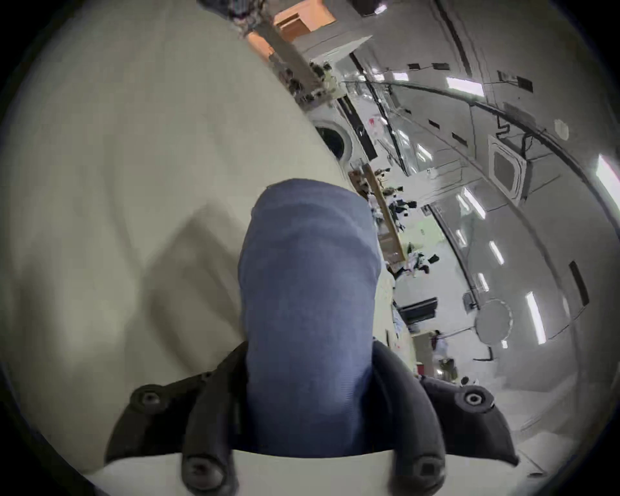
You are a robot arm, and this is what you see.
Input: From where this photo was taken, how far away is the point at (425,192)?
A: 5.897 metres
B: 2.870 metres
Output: A: 5.897 metres
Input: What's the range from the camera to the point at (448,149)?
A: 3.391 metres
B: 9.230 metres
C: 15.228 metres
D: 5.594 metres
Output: D: 5.594 metres
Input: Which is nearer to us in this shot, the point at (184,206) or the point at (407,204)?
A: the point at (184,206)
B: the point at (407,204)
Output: A: the point at (184,206)
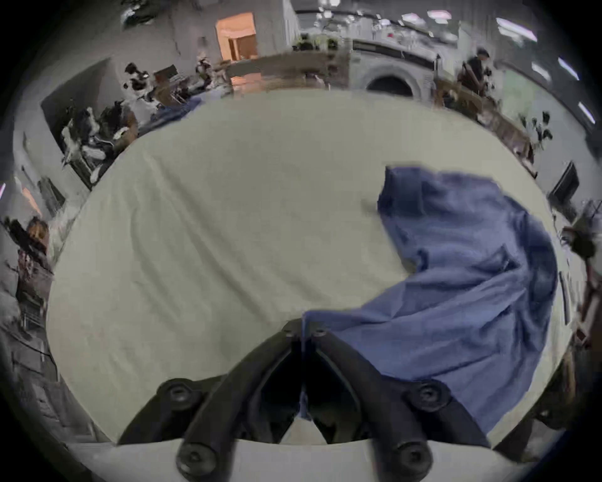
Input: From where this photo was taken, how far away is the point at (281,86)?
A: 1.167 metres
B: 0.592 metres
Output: A: 1.167 metres
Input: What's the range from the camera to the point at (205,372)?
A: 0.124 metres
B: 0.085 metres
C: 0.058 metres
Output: A: 0.124 metres
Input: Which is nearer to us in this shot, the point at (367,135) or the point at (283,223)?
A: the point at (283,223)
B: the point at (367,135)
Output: A: the point at (283,223)
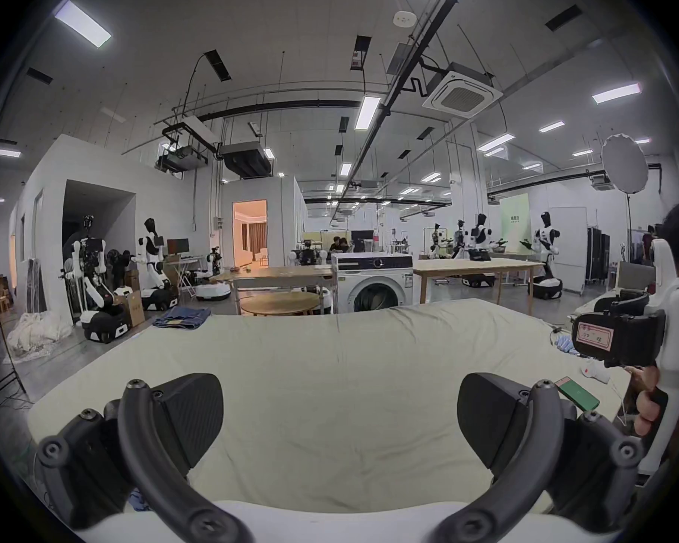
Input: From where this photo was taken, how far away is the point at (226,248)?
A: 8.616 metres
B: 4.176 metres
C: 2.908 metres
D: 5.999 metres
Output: D: 5.999 metres
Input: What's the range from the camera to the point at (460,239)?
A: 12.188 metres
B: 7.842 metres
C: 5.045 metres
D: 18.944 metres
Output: C: 5.045 metres
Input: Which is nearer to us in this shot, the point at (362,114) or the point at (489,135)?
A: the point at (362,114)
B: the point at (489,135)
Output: A: the point at (362,114)
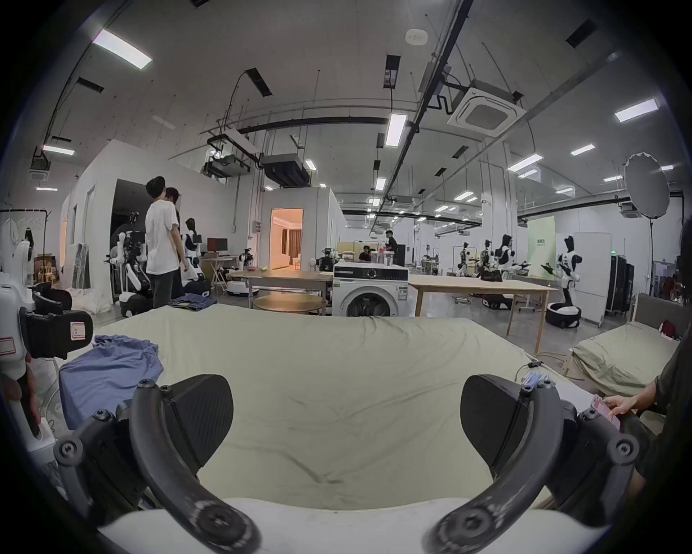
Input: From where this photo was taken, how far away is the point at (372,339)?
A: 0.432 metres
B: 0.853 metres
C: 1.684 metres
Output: B: 0.853 metres
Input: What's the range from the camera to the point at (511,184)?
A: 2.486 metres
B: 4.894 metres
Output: B: 4.894 metres
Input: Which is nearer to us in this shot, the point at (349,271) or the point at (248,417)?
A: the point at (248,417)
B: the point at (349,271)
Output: A: the point at (248,417)
